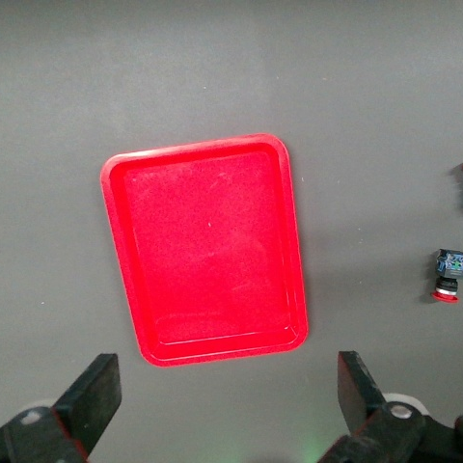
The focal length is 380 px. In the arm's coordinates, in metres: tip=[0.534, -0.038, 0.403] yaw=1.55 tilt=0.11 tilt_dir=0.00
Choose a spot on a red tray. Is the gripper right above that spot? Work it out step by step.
Red tray: at (208, 250)
Going straight down, the gripper lands at: (246, 223)
Offset right in the image ≈ -0.057 m
Offset up in the image ≈ -0.040 m
Image right, in the arm's axes = (cos(yaw), sin(yaw)) = (cos(1.55), sin(1.55)) = (0.021, 1.000)
Image up, in the arm's axes = (-sin(yaw), cos(yaw)) = (-1.000, 0.021)
Move = offset right × image right + offset up × image up = -0.057 × (0.021, 1.000) + (-0.040) × (-1.000, 0.021) = (0.039, -0.058) m
New position = tip + move = (0.534, -0.038) + (0.039, -0.058) = (0.573, -0.096) m
Length of the move = √(0.039² + (-0.058)²) = 0.070 m
Lined up (within 0.02 m)? 0.070 ≥ 0.02, so no
